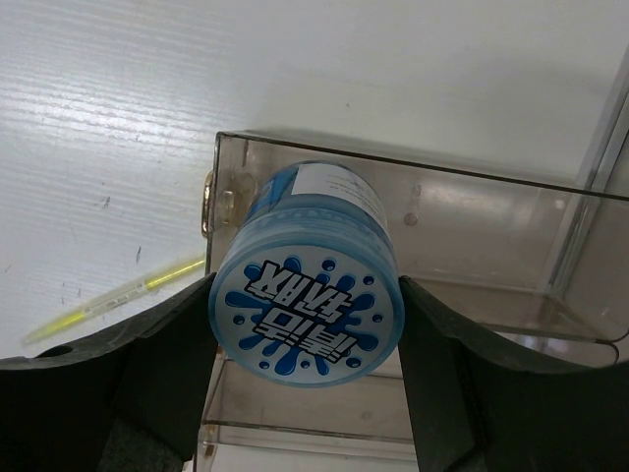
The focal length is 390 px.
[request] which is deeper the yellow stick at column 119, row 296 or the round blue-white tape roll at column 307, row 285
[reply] yellow stick
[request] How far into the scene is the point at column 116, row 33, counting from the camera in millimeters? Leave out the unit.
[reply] 212
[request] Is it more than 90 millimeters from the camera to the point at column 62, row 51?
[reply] Yes
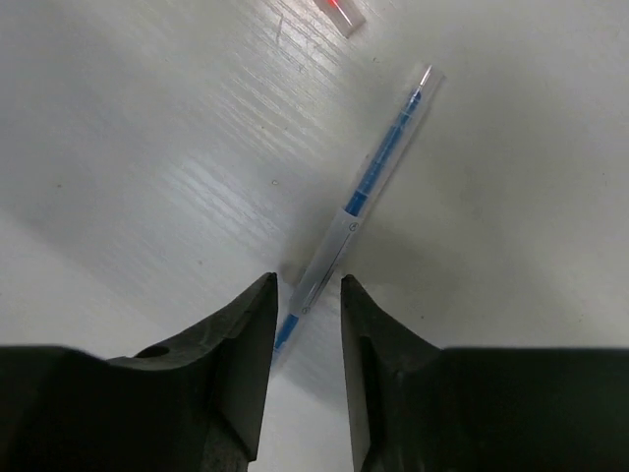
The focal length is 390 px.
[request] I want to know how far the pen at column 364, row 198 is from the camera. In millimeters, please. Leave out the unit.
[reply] 137
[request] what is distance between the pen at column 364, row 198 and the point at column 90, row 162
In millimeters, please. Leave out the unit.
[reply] 105
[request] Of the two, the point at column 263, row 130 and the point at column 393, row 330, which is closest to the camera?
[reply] point at column 393, row 330
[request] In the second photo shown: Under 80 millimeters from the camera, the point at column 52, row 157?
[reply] No
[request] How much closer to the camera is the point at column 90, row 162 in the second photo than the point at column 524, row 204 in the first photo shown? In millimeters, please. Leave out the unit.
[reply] 100
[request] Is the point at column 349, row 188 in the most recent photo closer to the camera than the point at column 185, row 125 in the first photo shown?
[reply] Yes
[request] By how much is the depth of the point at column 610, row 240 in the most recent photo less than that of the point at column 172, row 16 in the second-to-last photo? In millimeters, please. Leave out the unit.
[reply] 78
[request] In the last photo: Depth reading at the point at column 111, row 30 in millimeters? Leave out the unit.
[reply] 128
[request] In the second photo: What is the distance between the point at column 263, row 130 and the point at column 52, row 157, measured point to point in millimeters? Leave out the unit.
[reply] 86
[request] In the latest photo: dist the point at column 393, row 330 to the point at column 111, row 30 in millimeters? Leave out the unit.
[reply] 132
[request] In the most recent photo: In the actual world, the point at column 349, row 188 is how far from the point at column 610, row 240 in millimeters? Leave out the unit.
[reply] 93
